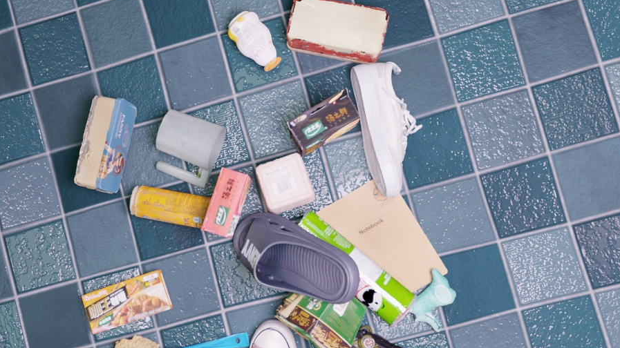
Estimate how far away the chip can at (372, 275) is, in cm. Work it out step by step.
Opposite edges: (299, 224), (407, 312)
True span parallel to the image plane ~ 24.1 cm
Span in the image = sqrt((407 - 299)**2 + (312 - 224)**2) = 139 px
Focal length ~ 630 px
Depth = focal length * true span / span in the image = 630 * 24.1 / 139 = 109.2 cm
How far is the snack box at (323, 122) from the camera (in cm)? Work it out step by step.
Opposite edges: (293, 140), (354, 105)
True span parallel to the image plane ~ 12.1 cm
Span in the image = sqrt((354 - 293)**2 + (140 - 105)**2) = 70 px
Depth = focal length * true span / span in the image = 630 * 12.1 / 70 = 108.9 cm
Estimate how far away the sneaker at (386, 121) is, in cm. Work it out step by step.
Opposite edges: (373, 62), (399, 194)
True span parallel to the image plane ~ 23.3 cm
Span in the image = sqrt((399 - 373)**2 + (194 - 62)**2) = 135 px
Depth = focal length * true span / span in the image = 630 * 23.3 / 135 = 108.7 cm
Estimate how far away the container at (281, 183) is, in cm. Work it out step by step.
Opposite edges: (275, 159), (292, 209)
True span parallel to the image plane ~ 9.1 cm
Span in the image = sqrt((292 - 275)**2 + (209 - 159)**2) = 53 px
Depth = focal length * true span / span in the image = 630 * 9.1 / 53 = 108.2 cm
